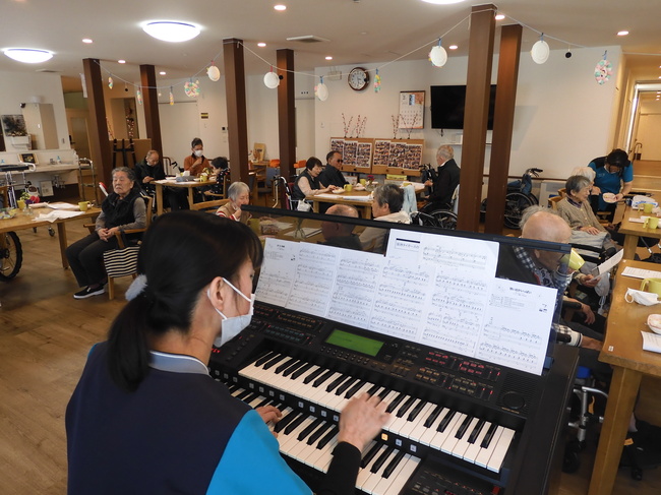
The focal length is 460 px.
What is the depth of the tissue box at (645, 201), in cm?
496.0
